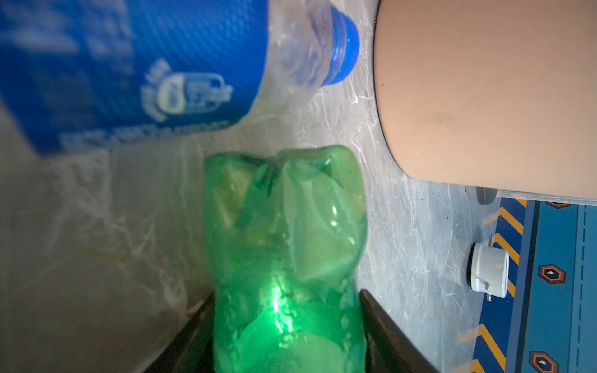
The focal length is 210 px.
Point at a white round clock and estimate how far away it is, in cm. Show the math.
Position in the image: (489, 271)
Edge pixels: (484, 292), (493, 247)
Size in pixels = √((493 - 484)² + (292 - 247)²) = 46 px
Real size ≈ 7.9 cm
Distance = focal length × real size / size in pixels = 210 × 7.9 / 46 = 36.1 cm
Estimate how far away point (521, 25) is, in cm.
9.9
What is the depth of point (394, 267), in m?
0.209
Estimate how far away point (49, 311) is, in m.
0.065
